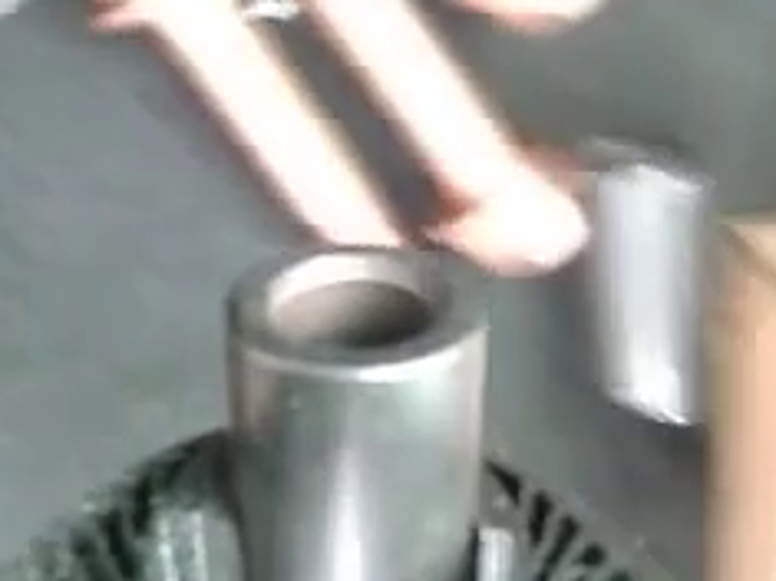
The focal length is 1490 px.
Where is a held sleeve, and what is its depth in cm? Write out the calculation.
Pixel: (361, 444)
Edges: (239, 509), (476, 487)
Apparent size = sqrt((476 - 239)^2 + (509 - 487)^2) = 238 px
Actual size ≈ 1.9 cm
Distance from the camera = focal length * actual size / apparent size = 1490 * 1.9 / 238 = 11.9 cm
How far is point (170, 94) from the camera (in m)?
0.21
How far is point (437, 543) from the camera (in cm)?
11.6
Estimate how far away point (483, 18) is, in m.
0.21
